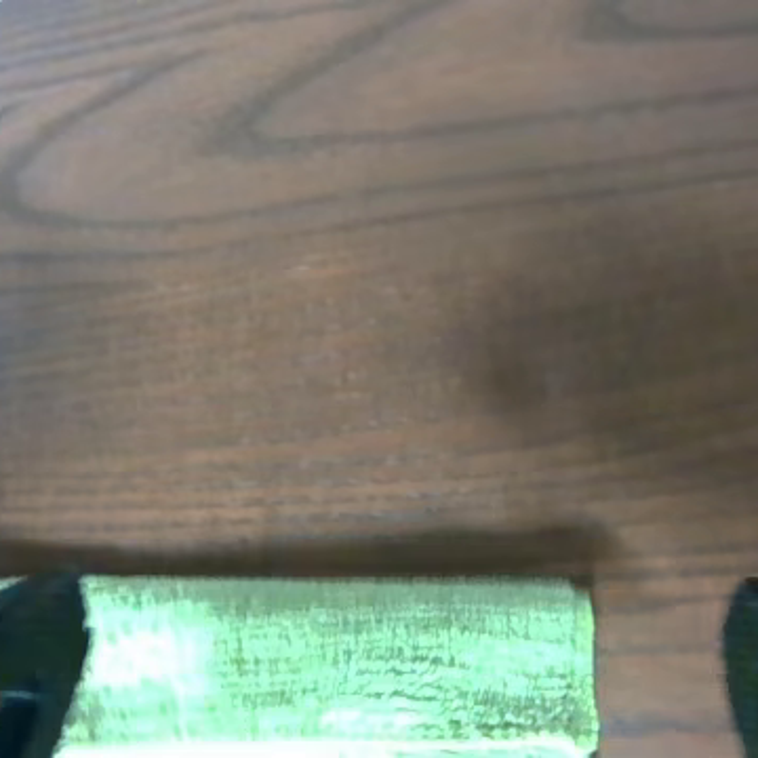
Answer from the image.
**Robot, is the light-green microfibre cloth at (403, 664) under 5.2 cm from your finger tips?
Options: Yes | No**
No

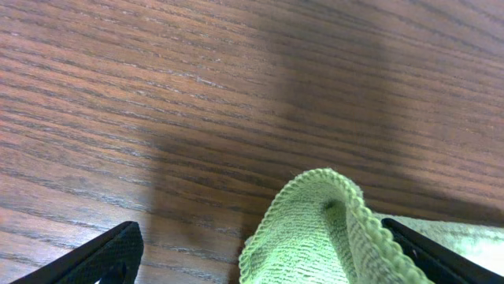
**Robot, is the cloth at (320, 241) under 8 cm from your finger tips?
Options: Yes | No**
Yes

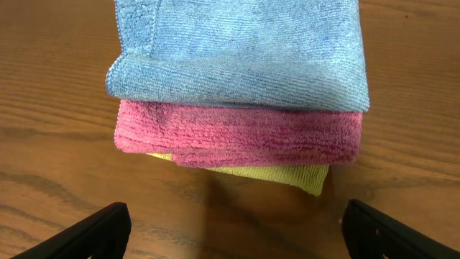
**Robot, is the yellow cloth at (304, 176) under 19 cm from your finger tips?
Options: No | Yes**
Yes

